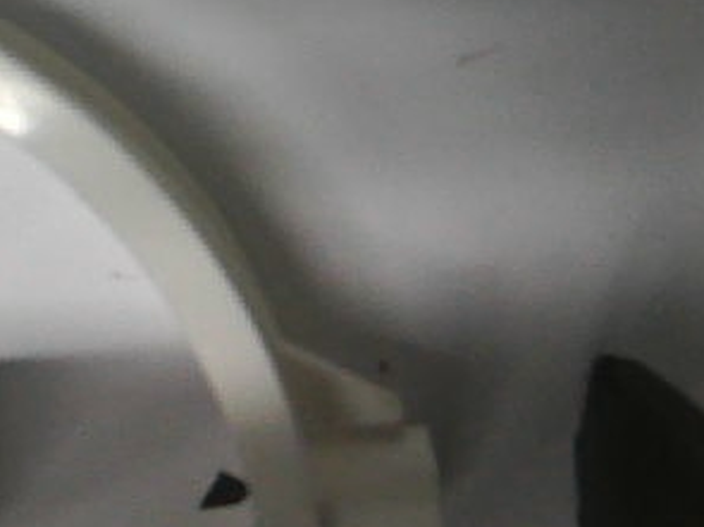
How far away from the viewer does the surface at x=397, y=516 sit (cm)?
12.0 centimeters
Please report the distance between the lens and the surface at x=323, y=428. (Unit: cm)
12.1 centimeters
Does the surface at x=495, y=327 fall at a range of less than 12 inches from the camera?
yes
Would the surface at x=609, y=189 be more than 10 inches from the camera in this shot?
no
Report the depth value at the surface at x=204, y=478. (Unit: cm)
13.4 centimeters
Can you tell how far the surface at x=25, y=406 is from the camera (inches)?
5.1 inches
